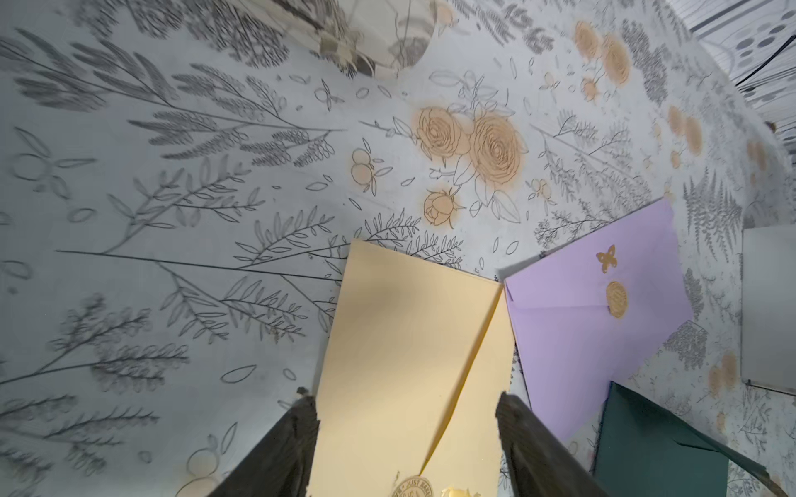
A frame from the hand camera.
Scrolling through this picture from its upper end, which of the long cream envelope located at (416, 375) or the round gold seal located at (615, 292) do you come across first?
the round gold seal
Scanning this photo from bottom to top, which do you reach first, the long cream envelope located at (416, 375) or the round gold seal located at (615, 292)?
the long cream envelope
I want a half-size crop that excludes the purple envelope located at (581, 347). Which half do I discard, left or right?
right
If the camera were pointing due north, would the long cream envelope located at (416, 375) be east or west of the purple envelope located at (581, 347)?
west
If a caption for this image read 'the round gold seal located at (615, 292) is on the right, the long cream envelope located at (416, 375) is on the left', would the caption contain an error?
no
